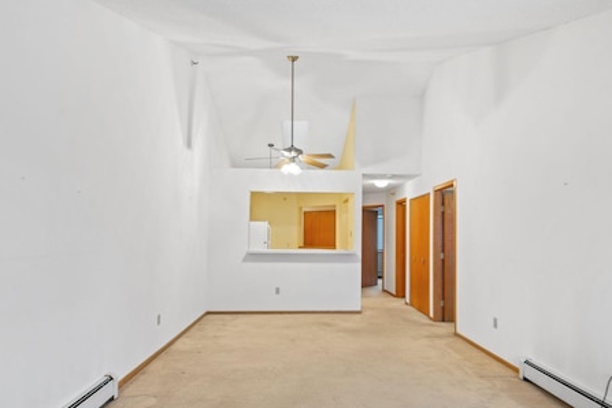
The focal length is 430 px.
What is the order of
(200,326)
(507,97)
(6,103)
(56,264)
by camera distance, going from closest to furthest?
(6,103) → (56,264) → (507,97) → (200,326)

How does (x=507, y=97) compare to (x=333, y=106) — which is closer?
(x=507, y=97)

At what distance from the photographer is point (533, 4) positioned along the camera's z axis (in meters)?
3.01

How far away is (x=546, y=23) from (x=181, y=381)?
4.02 m

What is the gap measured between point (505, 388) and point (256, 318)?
347 cm

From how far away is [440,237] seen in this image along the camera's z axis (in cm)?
606

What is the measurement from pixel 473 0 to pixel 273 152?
18.3 feet

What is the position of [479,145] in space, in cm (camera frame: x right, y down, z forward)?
(184, -62, 467)

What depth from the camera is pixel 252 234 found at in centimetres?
707

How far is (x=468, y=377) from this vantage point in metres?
3.74

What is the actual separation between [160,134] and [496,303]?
3636mm

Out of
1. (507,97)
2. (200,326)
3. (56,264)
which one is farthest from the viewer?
(200,326)

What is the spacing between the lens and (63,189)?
8.28 feet

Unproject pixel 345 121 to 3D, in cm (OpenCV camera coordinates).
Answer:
(66, -139, 730)

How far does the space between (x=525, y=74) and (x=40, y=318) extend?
4.09 metres

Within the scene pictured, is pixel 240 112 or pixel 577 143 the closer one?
pixel 577 143

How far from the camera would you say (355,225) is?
21.7 ft

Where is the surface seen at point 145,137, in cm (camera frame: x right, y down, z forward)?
(-141, -58, 374)

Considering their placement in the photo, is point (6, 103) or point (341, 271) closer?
point (6, 103)

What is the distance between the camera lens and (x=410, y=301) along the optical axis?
7.30 meters

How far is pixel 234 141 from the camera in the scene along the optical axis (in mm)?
7829

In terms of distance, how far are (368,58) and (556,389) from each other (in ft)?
11.3

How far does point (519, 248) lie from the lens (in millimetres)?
3890
